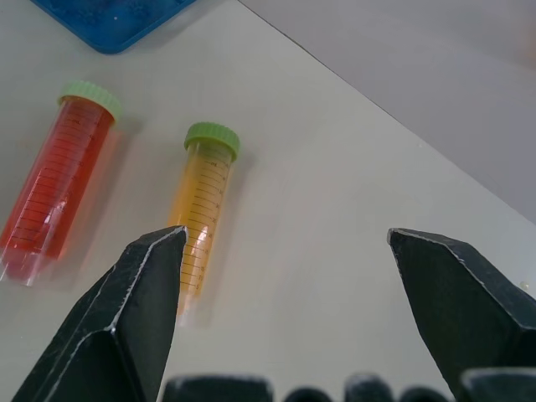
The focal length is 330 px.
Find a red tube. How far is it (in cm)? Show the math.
Pixel: (32, 239)
Endpoints: (14, 279), (94, 103)
Size in pixels = √((94 − 14)² + (279 − 103)²) = 193 px
Real size ≈ 11.2 cm
Depth = focal length × real size ÷ size in pixels = 330 × 11.2 ÷ 193 = 19.2 cm
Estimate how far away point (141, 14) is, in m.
0.254
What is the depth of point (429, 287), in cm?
8.0
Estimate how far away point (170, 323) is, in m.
0.081
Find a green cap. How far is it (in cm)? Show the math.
Pixel: (211, 131)
Endpoints: (187, 132), (239, 145)
Size in pixels = √((239 − 187)² + (145 − 132)²) = 54 px
Real size ≈ 3.4 cm
Depth = focal length × real size ÷ size in pixels = 330 × 3.4 ÷ 54 = 20.8 cm
